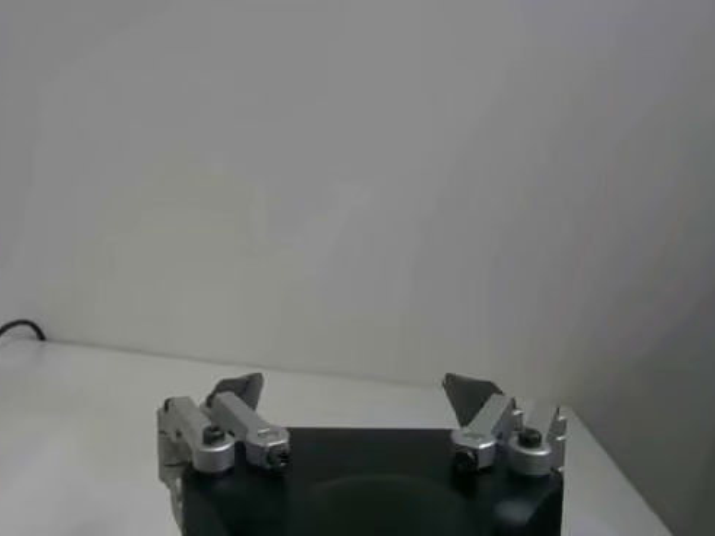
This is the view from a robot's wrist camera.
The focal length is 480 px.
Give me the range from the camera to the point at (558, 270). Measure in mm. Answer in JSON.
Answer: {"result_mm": 542}
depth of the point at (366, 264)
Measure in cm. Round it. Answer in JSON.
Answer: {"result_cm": 55}
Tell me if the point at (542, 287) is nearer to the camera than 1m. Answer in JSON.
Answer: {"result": true}
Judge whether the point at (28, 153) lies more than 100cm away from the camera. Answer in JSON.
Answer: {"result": false}
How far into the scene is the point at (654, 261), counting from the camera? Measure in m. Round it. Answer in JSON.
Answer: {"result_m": 0.54}
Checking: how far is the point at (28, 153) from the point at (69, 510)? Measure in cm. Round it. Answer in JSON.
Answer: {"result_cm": 41}
